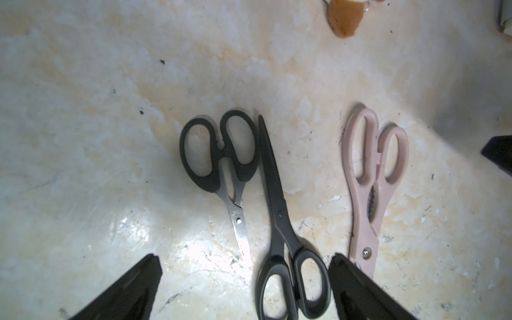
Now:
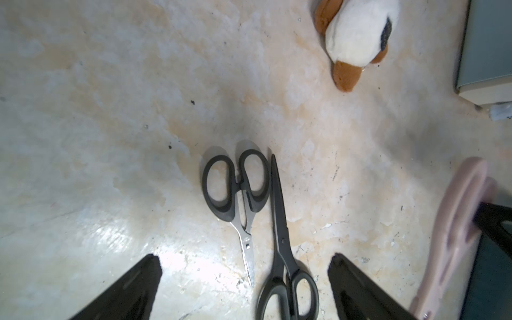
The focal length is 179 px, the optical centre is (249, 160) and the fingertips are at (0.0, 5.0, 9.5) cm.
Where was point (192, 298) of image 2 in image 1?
[180, 277]
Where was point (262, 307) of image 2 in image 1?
[261, 289]
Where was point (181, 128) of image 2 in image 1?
[152, 91]
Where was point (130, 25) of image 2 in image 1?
out of view
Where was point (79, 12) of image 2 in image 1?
out of view
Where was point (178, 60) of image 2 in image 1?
[142, 16]
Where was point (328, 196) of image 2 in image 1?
[333, 163]
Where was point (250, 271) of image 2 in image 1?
[244, 248]
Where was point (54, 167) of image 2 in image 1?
[22, 138]
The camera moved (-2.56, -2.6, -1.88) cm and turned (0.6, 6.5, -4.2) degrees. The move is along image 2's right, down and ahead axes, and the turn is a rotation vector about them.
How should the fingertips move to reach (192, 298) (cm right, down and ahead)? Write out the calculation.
Same point in image 1: (180, 277)
Lens distortion: small
Corrected for the turn = (180, 277) rotated by (-0.6, -6.5, 4.2) degrees = (146, 280)
Disparity in x = 146 - 192 = -46 px
Pixels from centre = 146 - 249 = -103 px
Depth = (focal length * move right - pixels from centre * move ahead) / disparity = (179 * (-2.56) - (-103) * (-1.88)) / (-46) = (-458.24 - 193.64) / (-46) = -651.88 / (-46) = 14.2 cm
Right of the camera: about -4.5 cm
Down from the camera: about 10.2 cm
From the fingertips = (right, down, depth) - fingertips = (-4.5, 10.2, 14.2) - (0.0, 5.0, 9.5) = (-4.5, 5.2, 4.7) cm
Between the fingers? no
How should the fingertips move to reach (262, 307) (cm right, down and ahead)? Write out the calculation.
Same point in image 1: (261, 289)
Lens distortion: small
Corrected for the turn = (261, 289) rotated by (-0.6, -6.5, 4.2) degrees = (231, 292)
Disparity in x = 231 - 262 = -31 px
Pixels from centre = 231 - 249 = -18 px
Depth = (focal length * move right - pixels from centre * move ahead) / disparity = (179 * (-2.56) - (-18) * (-1.88)) / (-31) = (-458.24 - 33.84) / (-31) = -492.08 / (-31) = 15.9 cm
Right of the camera: about 1.2 cm
Down from the camera: about 12.3 cm
From the fingertips = (right, down, depth) - fingertips = (1.2, 12.3, 15.9) - (0.0, 5.0, 9.5) = (1.2, 7.3, 6.4) cm
Between the fingers? no
